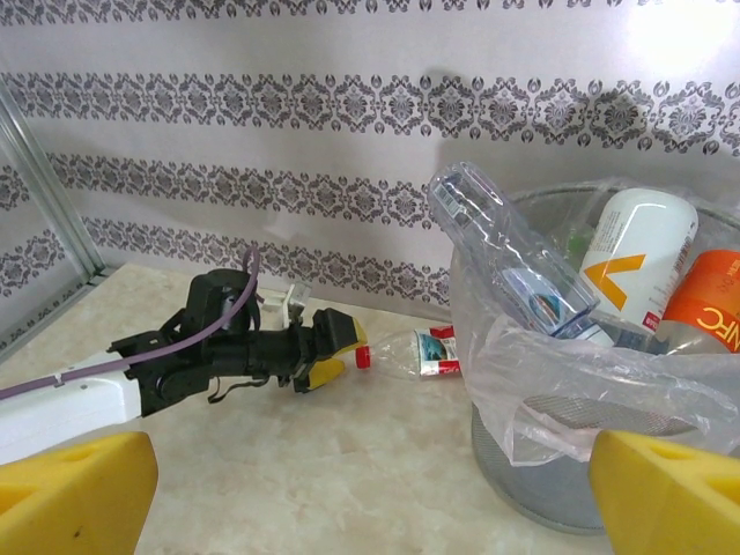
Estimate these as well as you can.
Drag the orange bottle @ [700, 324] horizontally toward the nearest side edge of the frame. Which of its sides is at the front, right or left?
right
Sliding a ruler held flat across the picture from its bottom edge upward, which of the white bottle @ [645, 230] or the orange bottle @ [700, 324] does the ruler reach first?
the orange bottle
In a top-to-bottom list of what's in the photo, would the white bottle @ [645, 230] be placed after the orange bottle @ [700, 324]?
no
